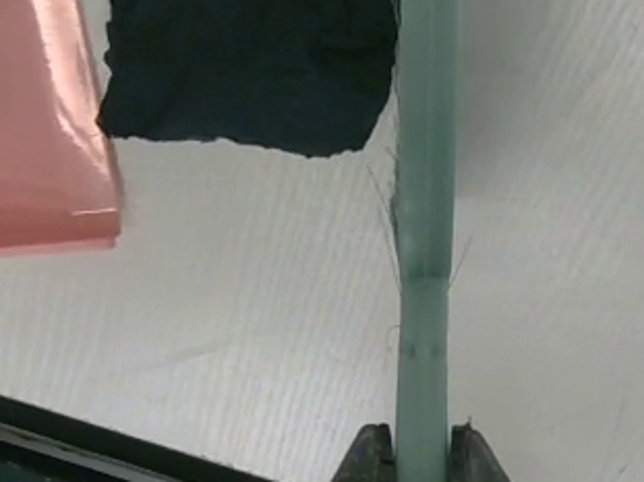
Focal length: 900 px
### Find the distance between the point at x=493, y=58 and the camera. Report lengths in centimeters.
26.8 cm, roughly.

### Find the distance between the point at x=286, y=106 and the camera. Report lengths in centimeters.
28.0 cm, roughly.

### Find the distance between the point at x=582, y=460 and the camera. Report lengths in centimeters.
32.5 cm, roughly.

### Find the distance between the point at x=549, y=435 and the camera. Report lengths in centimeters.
32.2 cm, roughly.

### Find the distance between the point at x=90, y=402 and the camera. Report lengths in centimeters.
35.3 cm, roughly.

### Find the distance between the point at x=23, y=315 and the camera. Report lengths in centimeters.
34.1 cm, roughly.

